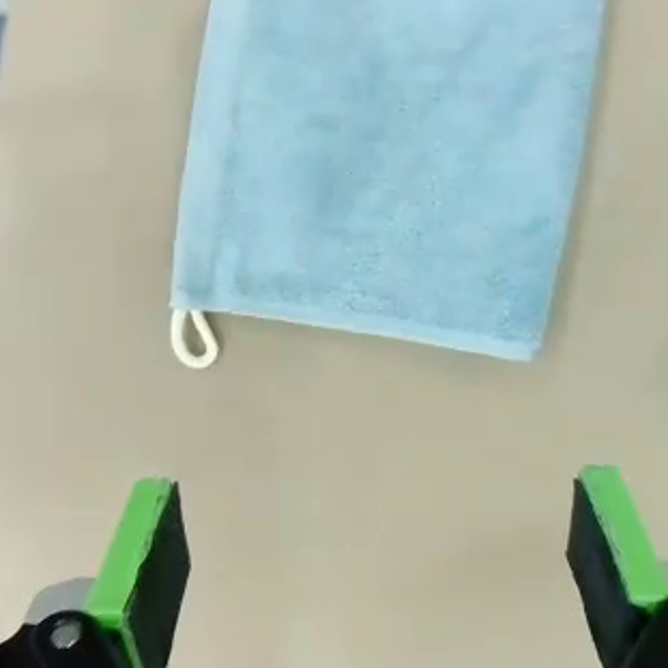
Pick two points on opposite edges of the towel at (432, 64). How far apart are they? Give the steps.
Real span ~ 17.8 cm
Edges: (207, 34), (592, 87)
Span in pixels = sqrt((592 - 207)**2 + (87 - 34)**2) = 389 px
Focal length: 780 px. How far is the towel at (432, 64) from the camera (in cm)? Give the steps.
Depth = focal length * real span / span in pixels = 780 * 17.8 / 389 = 35.7 cm
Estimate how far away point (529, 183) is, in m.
0.339
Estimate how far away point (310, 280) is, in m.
0.349
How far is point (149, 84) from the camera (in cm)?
35.0
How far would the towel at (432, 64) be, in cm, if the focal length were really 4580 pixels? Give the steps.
Depth = focal length * real span / span in pixels = 4580 * 17.8 / 389 = 209.6 cm
